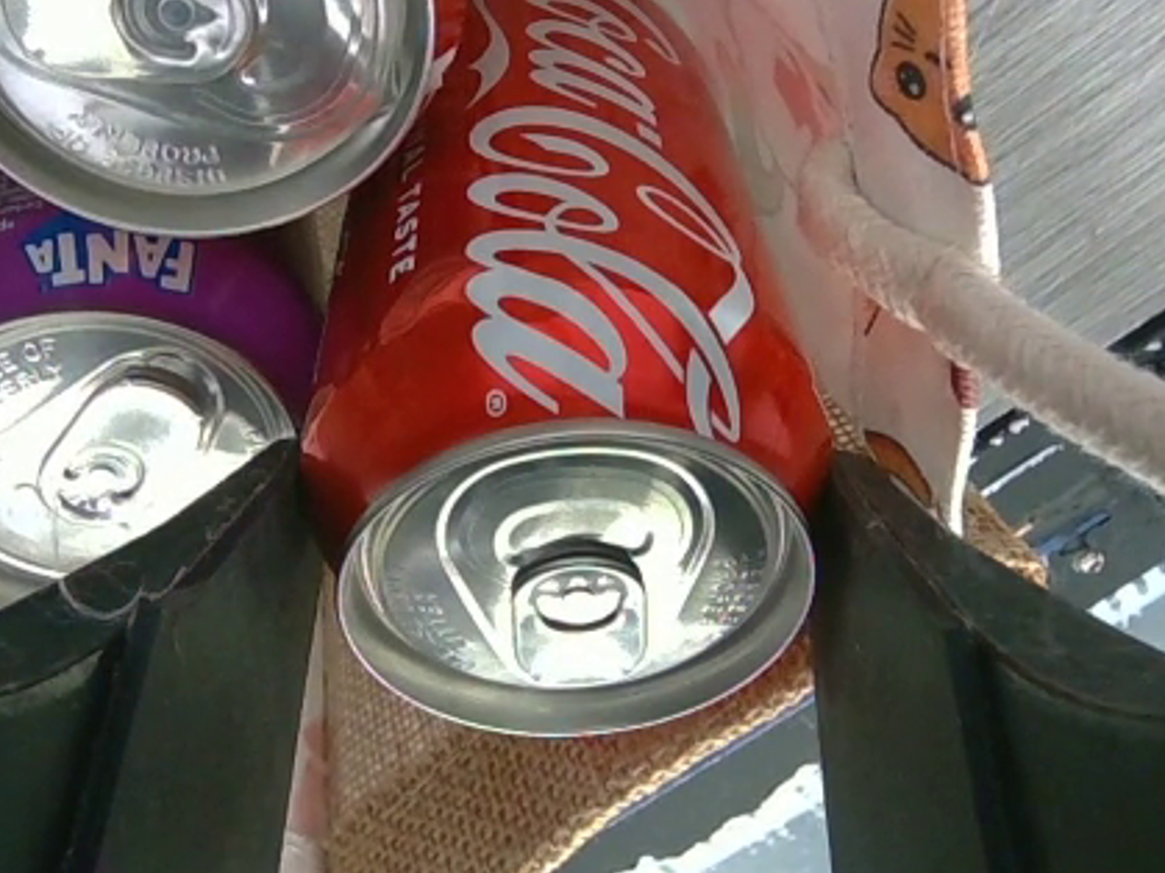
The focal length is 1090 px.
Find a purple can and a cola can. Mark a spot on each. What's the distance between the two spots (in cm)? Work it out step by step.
Purple can: pixel (68, 373), depth: about 13.3 cm
Cola can: pixel (568, 443), depth: about 10.9 cm
Gap in the image plane: about 6.2 cm
Depth gap = 13.3 - 10.9 = 2.4 cm
Total distance = sqrt(gap in the image plane^2 + depth gap^2) = sqrt(6.2^2 + 2.4^2) = 6.6 cm
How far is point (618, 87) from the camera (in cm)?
14.6
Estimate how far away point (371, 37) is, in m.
0.12
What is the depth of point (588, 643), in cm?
12.3
